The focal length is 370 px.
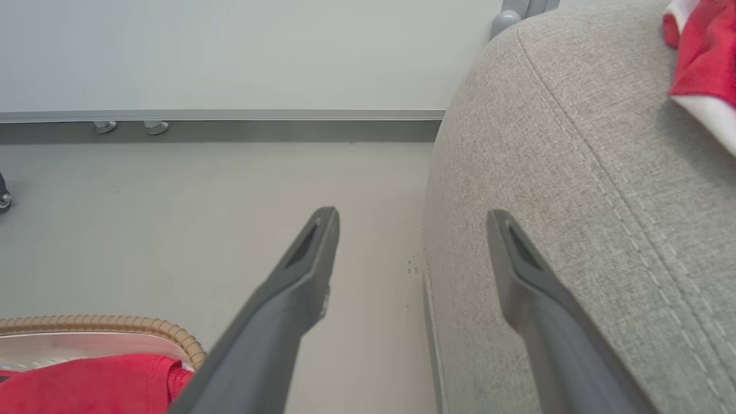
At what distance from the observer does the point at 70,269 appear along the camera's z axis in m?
0.52

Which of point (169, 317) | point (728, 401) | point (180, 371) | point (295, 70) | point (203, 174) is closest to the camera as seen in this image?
point (728, 401)

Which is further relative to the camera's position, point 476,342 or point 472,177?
point 472,177

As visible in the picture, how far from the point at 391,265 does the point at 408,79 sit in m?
0.28

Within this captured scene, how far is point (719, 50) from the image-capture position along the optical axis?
4.56 inches

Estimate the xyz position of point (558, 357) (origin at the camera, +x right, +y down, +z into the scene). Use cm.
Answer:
(3.3, 2.7, 6.2)

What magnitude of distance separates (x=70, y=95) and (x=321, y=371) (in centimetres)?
57.9

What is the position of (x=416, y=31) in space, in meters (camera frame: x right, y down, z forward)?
(0.069, -0.245, 0.521)

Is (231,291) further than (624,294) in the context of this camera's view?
Yes

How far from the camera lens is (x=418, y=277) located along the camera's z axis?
487 mm

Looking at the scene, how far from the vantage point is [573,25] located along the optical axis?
8.34 inches

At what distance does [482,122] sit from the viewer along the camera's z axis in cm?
22.1

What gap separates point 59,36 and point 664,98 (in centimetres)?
70.8

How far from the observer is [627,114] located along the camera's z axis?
0.484 feet

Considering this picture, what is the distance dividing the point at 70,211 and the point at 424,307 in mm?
549

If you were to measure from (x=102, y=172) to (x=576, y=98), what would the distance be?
72.3 cm

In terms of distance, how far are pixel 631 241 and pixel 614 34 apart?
133 mm

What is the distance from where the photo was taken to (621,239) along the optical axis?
0.12m

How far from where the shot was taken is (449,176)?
0.25 meters

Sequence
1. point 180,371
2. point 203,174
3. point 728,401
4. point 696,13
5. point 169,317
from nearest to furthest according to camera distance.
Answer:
point 728,401, point 696,13, point 180,371, point 169,317, point 203,174

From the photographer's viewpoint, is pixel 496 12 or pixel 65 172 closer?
pixel 496 12

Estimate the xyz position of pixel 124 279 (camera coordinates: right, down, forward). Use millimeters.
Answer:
(-314, 94, 502)

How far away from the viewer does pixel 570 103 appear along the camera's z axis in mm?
169
